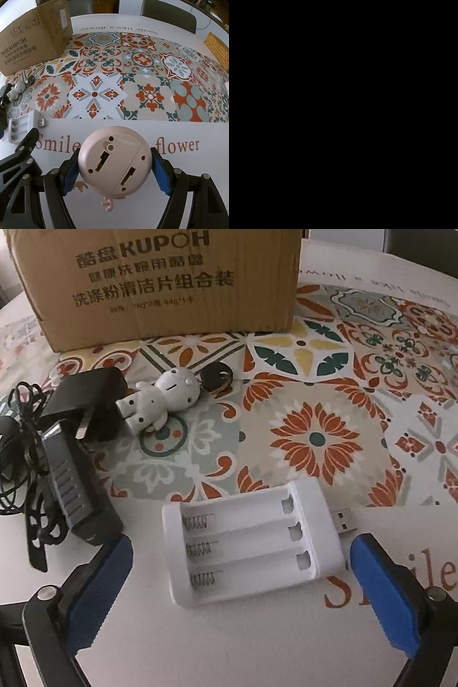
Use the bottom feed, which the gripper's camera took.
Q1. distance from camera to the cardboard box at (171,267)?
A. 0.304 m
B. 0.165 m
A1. B

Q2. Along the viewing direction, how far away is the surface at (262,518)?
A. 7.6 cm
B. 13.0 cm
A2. B

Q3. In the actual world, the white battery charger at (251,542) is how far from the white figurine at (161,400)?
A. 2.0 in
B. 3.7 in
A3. B

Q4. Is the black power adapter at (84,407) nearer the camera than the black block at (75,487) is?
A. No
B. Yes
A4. A

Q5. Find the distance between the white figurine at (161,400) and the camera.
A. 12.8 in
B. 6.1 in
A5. B

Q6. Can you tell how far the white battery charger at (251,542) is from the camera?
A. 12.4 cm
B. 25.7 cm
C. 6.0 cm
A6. A

